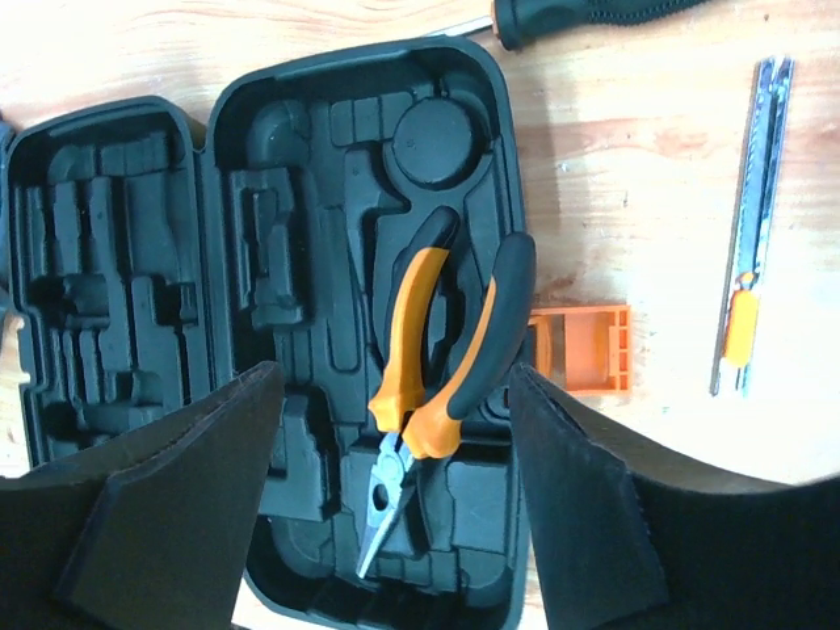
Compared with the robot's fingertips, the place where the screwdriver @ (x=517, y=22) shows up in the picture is higher.
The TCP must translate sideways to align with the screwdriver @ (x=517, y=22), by 4.5 cm to the right.
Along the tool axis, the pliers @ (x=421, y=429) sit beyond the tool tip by 0.9 cm.
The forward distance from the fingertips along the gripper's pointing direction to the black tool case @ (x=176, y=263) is 11.6 cm.
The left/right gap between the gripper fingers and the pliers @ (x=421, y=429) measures 0.9 cm to the right.
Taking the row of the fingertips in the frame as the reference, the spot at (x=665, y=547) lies below it.
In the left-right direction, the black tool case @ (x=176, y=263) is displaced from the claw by 12.3 cm to the left.
